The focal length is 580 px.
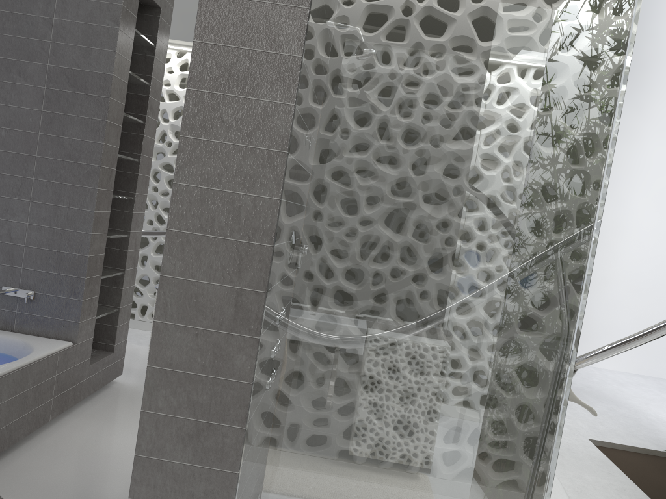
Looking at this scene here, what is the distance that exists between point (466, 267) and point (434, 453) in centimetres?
54

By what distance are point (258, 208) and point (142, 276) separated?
5.21 m

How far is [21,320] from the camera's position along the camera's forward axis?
135 inches

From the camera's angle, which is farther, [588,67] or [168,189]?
[168,189]

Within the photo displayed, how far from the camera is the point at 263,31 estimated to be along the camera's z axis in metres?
1.60

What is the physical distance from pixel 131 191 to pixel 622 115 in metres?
7.20

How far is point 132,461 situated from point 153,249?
3.69 m

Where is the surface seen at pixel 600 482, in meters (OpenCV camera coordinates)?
(1.92, 1.68, 4.15)

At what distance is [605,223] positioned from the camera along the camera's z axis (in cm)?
838

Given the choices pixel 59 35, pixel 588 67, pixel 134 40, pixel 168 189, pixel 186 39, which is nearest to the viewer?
pixel 588 67

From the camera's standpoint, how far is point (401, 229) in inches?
63.5

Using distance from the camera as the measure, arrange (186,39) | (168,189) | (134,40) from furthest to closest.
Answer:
1. (168,189)
2. (186,39)
3. (134,40)

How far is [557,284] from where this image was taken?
1602mm

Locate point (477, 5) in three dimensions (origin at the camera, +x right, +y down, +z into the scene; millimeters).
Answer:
(395, -666, 1574)

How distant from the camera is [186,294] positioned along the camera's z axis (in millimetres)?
1649

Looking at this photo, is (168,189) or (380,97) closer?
(380,97)

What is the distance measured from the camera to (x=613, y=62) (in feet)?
5.13

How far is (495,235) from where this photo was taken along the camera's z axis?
1602 mm

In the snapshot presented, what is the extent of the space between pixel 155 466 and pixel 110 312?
2407 millimetres

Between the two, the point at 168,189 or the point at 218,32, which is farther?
the point at 168,189

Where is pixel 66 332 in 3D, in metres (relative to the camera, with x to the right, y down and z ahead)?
(-1.58, 0.50, 3.42)

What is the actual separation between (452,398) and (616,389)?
659cm

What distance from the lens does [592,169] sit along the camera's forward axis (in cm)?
158
